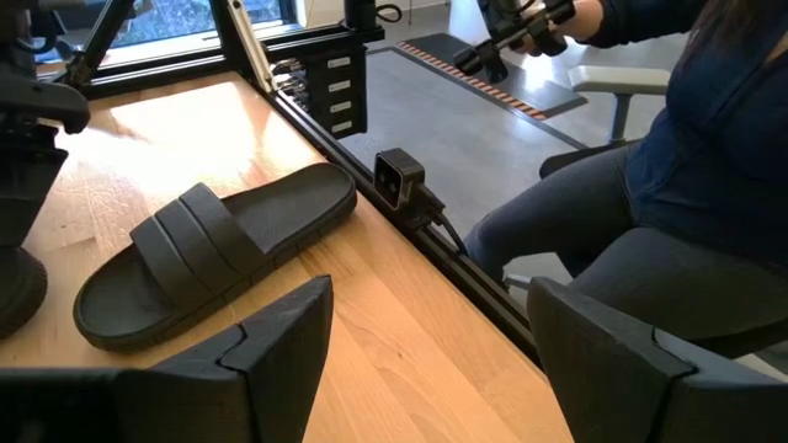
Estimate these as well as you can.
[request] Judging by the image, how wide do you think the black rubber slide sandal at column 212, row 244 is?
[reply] ~89 mm
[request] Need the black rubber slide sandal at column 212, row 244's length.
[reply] ~239 mm
